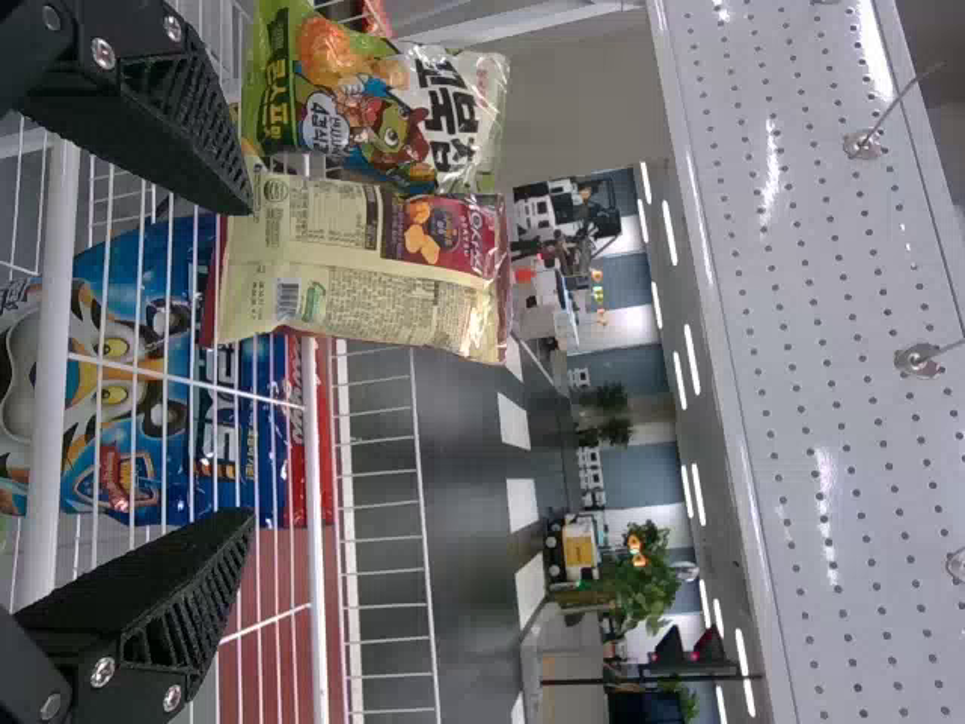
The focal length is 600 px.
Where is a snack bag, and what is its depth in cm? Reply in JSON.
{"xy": [407, 113], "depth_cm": 49.2}
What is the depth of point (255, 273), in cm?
41.9
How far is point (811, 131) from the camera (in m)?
0.468
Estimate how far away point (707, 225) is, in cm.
47.7
